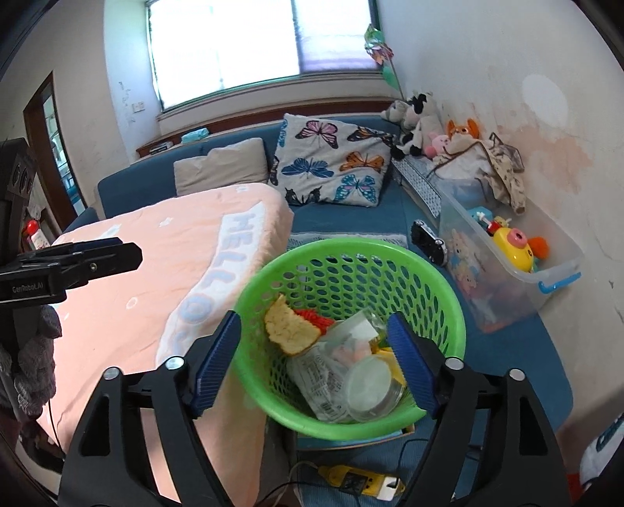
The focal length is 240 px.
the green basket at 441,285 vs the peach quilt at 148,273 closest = The green basket.
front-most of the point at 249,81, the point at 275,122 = The point at 275,122.
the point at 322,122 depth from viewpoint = 3.6 ft.
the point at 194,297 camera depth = 1.0 ft.
